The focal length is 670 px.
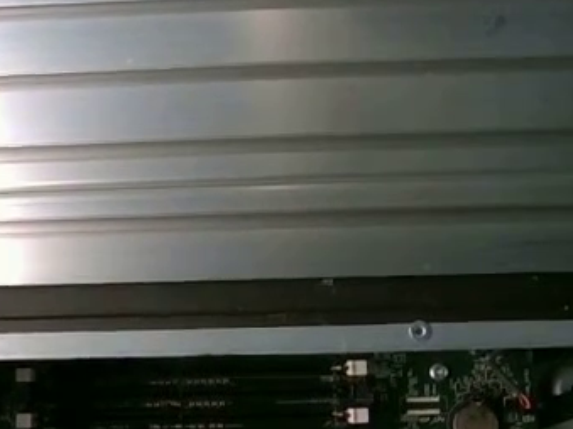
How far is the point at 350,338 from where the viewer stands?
0.163 metres

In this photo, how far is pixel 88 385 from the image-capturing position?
0.301 meters

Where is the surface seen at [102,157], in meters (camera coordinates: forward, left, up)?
(0.340, 0.094, 0.028)

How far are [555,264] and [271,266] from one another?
0.456 ft

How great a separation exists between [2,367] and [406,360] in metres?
0.189

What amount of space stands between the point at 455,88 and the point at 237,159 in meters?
0.116

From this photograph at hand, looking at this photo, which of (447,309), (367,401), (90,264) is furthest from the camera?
(90,264)

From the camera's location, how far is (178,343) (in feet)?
0.530

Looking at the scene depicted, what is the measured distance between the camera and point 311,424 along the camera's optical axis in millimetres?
297

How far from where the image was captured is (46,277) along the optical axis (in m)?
0.329

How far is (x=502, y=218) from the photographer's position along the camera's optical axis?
1.101ft

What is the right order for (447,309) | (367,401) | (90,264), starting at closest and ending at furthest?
(447,309)
(367,401)
(90,264)

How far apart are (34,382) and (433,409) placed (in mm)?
182

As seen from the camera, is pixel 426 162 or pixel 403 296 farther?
pixel 426 162

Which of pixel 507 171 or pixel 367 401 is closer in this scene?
pixel 367 401

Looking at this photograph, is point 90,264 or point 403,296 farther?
point 90,264

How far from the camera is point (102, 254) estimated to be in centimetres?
33.1

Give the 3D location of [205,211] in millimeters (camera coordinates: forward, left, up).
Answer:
(335, 41, 1)

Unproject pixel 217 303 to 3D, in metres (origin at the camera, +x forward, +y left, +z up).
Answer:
(0.163, 0.017, -0.022)

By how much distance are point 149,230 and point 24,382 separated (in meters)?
0.095

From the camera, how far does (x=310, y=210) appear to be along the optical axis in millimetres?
336

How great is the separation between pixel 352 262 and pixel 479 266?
0.062m

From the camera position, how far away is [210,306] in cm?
16.3
